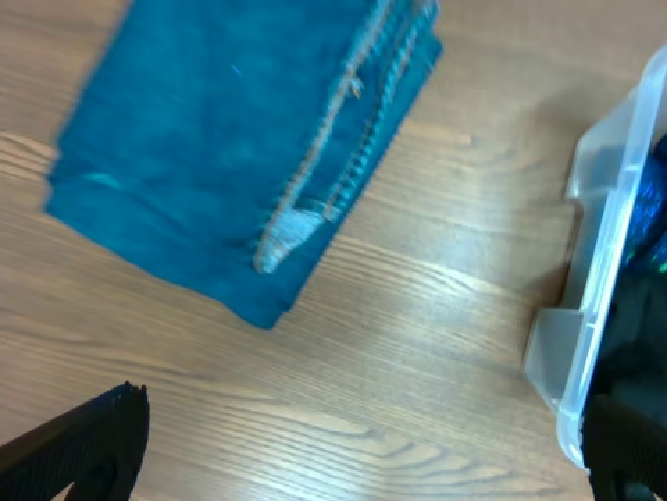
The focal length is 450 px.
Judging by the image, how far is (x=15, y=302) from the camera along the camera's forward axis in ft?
1.491

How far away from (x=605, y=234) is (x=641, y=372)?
12.0 cm

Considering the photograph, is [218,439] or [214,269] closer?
[214,269]

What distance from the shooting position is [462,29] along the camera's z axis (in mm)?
421

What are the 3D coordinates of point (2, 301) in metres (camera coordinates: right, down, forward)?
(-0.321, 0.049, 0.456)

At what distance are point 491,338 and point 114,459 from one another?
0.374 meters

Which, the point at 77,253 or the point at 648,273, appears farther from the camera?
the point at 77,253

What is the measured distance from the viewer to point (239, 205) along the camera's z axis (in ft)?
1.263

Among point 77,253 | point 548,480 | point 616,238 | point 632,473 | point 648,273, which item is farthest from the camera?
point 77,253

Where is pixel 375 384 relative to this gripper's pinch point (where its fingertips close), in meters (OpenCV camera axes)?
(0.034, 0.091, 0.322)

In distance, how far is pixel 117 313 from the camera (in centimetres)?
44.4

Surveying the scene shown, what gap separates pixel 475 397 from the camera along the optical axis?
40.7cm

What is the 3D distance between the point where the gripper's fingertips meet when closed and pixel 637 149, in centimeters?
27.4

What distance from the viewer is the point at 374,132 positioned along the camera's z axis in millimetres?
382

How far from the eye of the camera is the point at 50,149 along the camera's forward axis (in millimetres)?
455

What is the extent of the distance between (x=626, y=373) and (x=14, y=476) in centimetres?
37.0

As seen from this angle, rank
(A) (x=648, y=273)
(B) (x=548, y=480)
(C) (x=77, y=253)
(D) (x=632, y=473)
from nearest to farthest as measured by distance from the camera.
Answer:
(D) (x=632, y=473)
(A) (x=648, y=273)
(B) (x=548, y=480)
(C) (x=77, y=253)

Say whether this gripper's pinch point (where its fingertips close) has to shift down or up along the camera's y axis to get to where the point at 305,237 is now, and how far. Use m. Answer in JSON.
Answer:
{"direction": "up", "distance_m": 0.045}

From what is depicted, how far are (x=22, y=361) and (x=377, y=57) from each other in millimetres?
437

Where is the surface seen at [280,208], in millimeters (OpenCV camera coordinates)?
(-44, -35, 377)

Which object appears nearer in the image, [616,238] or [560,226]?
[616,238]

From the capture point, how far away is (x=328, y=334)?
423 millimetres

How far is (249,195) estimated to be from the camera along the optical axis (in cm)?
38.5

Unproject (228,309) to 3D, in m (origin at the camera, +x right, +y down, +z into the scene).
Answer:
(-0.098, 0.056, 0.432)

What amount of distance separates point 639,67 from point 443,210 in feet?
0.751

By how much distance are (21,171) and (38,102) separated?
7.0 centimetres

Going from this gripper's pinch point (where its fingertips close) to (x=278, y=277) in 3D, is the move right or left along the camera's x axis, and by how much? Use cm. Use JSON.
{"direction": "left", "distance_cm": 5.2}
